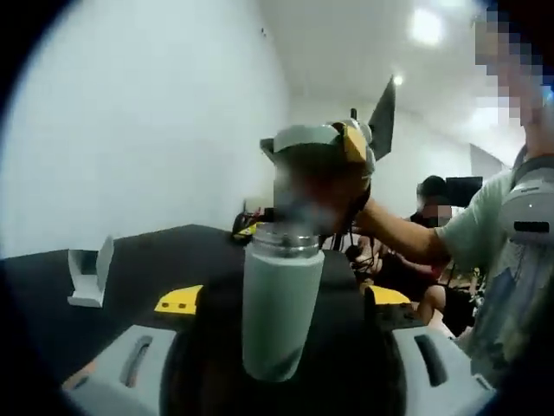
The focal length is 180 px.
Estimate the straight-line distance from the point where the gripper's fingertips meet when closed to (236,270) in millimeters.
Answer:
309

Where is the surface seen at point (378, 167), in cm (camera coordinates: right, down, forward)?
(124.8, -50.6, 207.8)

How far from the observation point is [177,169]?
654 millimetres

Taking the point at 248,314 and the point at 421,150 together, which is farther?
the point at 421,150

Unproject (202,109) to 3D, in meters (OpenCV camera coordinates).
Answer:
(-0.366, -0.452, 0.710)

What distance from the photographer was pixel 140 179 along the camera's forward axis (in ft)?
1.561

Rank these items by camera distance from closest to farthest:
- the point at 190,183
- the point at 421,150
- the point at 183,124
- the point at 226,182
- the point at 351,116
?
the point at 183,124 → the point at 190,183 → the point at 351,116 → the point at 226,182 → the point at 421,150

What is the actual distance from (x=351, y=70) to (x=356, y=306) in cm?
220.7

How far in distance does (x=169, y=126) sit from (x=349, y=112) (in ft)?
7.397

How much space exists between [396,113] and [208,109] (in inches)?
94.77

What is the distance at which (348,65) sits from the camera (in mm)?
1452

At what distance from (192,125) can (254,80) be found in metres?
0.760

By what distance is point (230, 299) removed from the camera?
0.917 feet

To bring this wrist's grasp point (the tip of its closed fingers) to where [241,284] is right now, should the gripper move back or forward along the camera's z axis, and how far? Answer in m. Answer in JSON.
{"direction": "forward", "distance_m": 0.216}

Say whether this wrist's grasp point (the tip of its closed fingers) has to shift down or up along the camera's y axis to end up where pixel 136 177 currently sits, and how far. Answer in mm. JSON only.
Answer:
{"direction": "up", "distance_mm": 148}

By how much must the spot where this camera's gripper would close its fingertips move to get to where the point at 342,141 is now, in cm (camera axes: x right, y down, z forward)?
(5.4, -10.6, 1.8)

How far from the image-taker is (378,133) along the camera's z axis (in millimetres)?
673

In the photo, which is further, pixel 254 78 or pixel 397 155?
pixel 397 155

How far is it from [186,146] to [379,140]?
0.815 metres

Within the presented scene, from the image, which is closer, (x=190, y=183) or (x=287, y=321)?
(x=287, y=321)

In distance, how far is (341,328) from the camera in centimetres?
22.4

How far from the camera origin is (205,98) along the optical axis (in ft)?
2.330

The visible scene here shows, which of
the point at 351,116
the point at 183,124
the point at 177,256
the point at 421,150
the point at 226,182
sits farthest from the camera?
the point at 421,150

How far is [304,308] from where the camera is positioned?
115mm

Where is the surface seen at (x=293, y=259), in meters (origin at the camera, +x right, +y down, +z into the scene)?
(0.007, 0.032, 0.111)

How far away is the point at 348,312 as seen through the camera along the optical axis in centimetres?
27.1

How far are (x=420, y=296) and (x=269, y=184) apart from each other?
1.712 m
